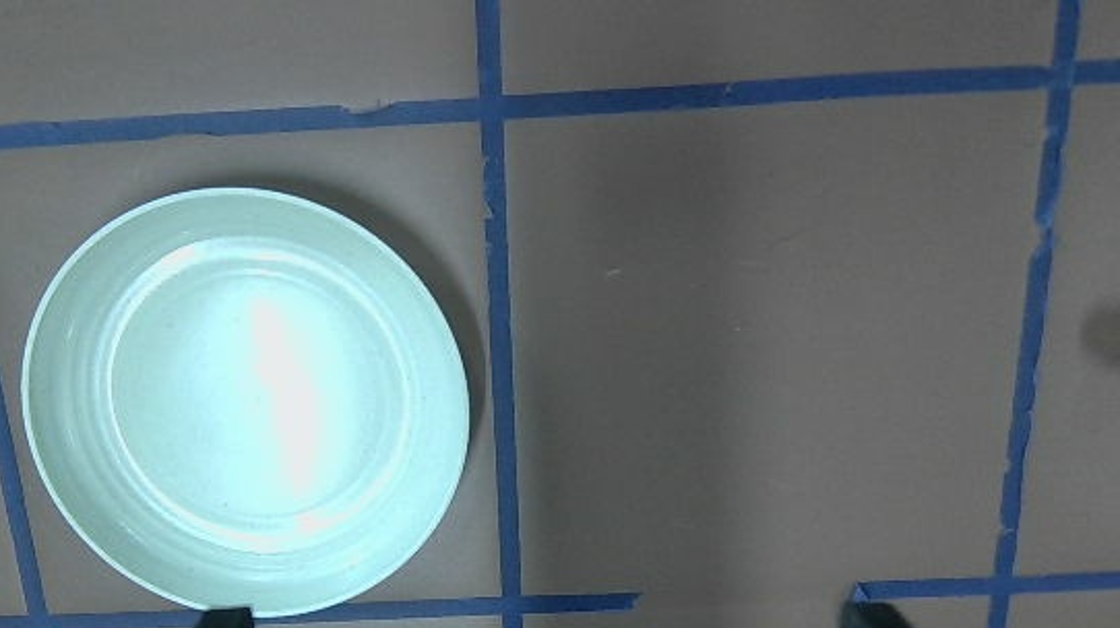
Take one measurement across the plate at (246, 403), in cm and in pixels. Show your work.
Real span ≈ 19.8 cm
Edge pixels: (21, 371), (469, 431)
Span in pixels = √((469 - 21)² + (431 - 371)²) = 452 px
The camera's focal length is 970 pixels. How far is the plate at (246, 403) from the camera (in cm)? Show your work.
Distance from the camera = focal length · real span / span in pixels = 970 · 19.8 / 452 = 42.5 cm
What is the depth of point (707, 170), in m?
0.416
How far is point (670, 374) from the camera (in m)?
0.442
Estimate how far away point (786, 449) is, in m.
0.451
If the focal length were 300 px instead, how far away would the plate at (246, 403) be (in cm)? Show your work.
Distance from the camera = focal length · real span / span in pixels = 300 · 19.8 / 452 = 13.1 cm
